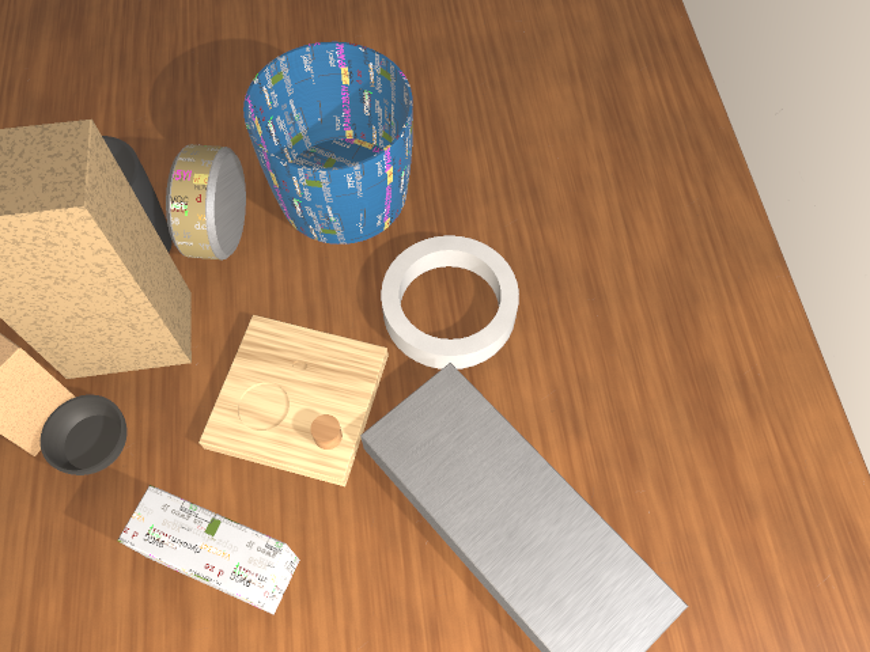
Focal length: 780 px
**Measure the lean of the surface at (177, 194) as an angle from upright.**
61°

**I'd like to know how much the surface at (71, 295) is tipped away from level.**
90°

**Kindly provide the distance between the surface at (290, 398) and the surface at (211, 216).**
14.1 cm

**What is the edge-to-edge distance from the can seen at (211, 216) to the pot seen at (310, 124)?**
1.7 cm

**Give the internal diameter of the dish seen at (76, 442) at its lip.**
5.2 cm

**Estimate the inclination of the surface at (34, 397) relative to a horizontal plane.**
90°

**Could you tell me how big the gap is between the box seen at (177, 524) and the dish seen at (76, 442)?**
4.9 cm

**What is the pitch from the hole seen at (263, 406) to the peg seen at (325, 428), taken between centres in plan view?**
5.2 cm

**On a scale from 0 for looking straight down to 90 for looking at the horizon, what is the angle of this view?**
27°

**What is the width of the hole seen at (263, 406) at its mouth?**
3.6 cm

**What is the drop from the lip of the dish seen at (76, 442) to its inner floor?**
1.9 cm

